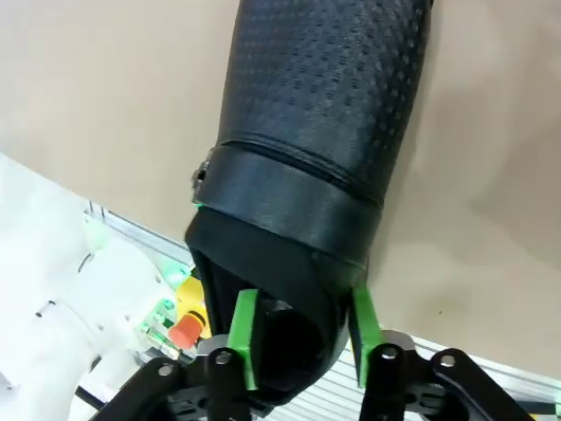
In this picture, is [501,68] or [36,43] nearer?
[501,68]

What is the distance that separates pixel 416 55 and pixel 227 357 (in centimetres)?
12.1

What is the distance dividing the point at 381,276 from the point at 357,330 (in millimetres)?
113

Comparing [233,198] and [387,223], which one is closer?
[233,198]

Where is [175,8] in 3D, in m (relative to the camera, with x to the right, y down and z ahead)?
(-0.063, -0.117, 0.196)

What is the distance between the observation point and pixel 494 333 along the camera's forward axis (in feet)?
0.69

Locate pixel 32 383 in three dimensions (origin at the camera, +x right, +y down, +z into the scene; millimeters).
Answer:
(-320, 221, 383)

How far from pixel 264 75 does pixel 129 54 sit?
14.9 centimetres

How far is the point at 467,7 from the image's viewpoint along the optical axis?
134mm

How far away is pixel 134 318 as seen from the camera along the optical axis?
0.52 m

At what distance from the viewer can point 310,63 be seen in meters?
0.12

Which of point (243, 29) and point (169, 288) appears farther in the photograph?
point (169, 288)

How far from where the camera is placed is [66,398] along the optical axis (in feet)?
1.39

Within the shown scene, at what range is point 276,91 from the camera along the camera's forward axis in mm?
127

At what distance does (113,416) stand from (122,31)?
22.9 cm

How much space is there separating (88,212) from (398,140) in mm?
607

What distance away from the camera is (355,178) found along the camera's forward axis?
0.421 ft

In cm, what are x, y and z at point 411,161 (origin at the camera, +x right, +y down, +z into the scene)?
(6.5, -2.5, 18.3)

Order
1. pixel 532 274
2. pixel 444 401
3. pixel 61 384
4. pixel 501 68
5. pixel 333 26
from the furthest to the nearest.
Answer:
pixel 61 384, pixel 532 274, pixel 501 68, pixel 333 26, pixel 444 401

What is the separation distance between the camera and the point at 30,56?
0.28 metres

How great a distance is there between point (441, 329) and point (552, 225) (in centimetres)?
10.2

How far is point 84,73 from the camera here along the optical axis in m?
0.26

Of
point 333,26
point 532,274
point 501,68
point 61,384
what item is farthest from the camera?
point 61,384
